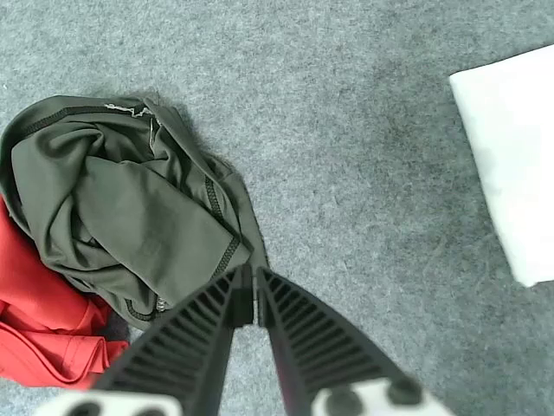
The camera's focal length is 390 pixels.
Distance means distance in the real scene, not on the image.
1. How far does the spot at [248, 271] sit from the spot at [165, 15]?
approximately 28.9 centimeters
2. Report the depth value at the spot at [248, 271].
approximately 12.7 centimeters
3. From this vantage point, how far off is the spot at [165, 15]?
approximately 33.3 centimeters
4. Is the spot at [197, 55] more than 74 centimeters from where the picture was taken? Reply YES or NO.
NO
